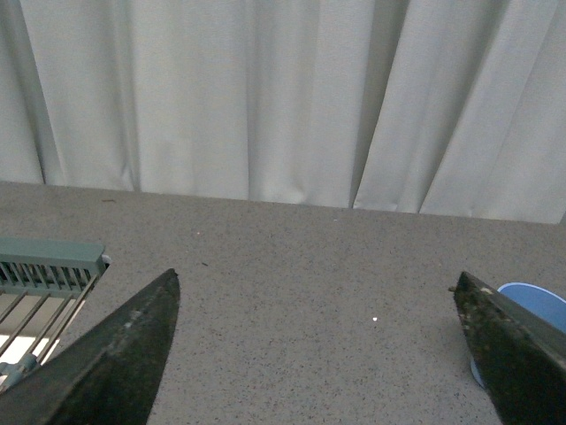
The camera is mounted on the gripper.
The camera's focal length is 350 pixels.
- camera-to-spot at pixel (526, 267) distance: 54.8 centimetres.
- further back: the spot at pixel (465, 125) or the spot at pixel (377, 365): The spot at pixel (465, 125).
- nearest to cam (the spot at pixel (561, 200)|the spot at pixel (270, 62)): The spot at pixel (270, 62).
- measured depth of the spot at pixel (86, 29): 52.9 centimetres.
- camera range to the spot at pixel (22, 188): 66.0 centimetres.
